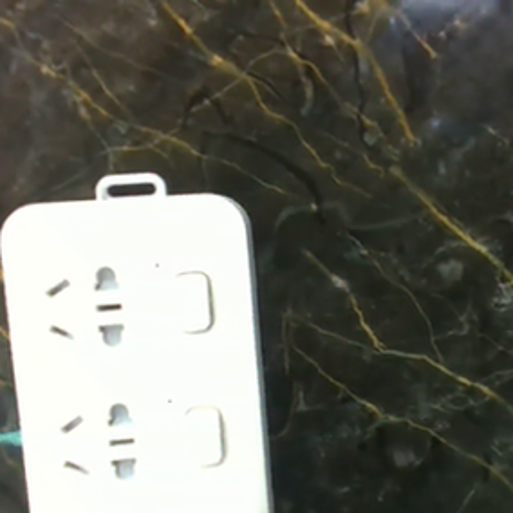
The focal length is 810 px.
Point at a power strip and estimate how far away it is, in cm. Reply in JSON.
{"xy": [125, 262], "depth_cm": 24.6}
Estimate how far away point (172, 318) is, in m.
0.248
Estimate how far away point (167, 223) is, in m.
0.246
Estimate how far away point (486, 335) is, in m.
0.284
